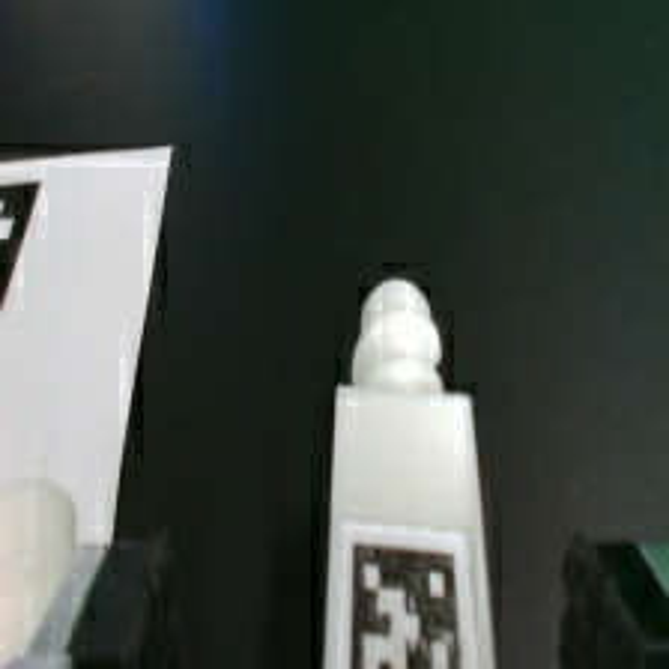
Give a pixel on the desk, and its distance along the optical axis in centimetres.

<255, 359>, 15.2 cm

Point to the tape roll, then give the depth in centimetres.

I can't tell, because I don't see any tape roll.

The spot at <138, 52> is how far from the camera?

22.8 cm

